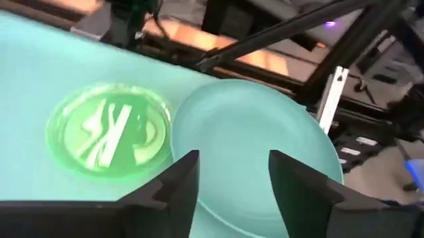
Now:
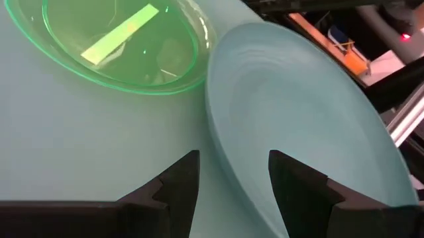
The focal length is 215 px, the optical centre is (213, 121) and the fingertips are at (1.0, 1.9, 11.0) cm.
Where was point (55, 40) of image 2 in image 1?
[78, 162]
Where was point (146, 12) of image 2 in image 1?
[124, 111]
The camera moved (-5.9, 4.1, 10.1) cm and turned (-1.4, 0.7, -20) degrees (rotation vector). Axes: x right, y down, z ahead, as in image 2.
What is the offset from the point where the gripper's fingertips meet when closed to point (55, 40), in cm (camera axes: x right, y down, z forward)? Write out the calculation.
Same point in image 1: (78, 162)
Lens distortion: small
Corrected for the turn = (78, 162) rotated by (1.4, -0.7, 20) degrees = (70, 108)
Shift in y = 108 - 40 = 68 px
Pixels from centre = 108 - 121 = -13 px
Depth = (focal length * move down - pixels from centre * move ahead) / shift = (215 * 4.1 - (-13) * 10.1) / 68 = (881.5 - (-131.3)) / 68 = 1012.8 / 68 = 14.9 cm
Right of the camera: about -11.1 cm
Down from the camera: about -5.7 cm
From the fingertips = (right, down, depth) - fingertips = (-11.1, -5.7, 14.9) - (1.0, 1.9, 11.0) = (-12.1, -7.6, 3.9) cm
Between the fingers? no
